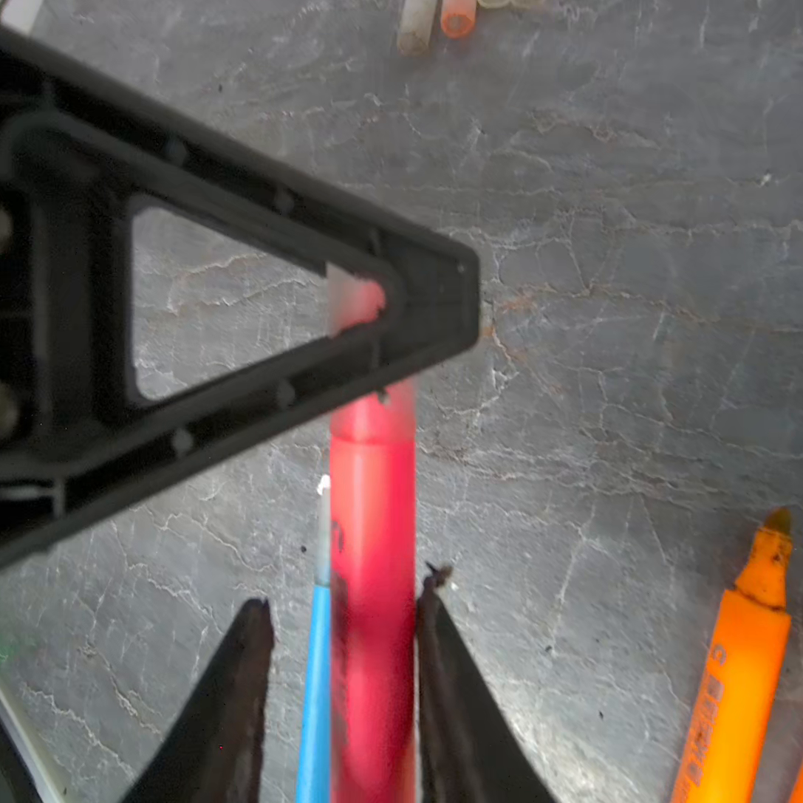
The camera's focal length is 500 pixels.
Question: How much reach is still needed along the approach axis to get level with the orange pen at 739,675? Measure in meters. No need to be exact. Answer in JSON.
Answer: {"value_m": 0.02}

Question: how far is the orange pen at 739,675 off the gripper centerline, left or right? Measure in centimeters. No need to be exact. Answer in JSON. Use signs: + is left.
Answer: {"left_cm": -11}

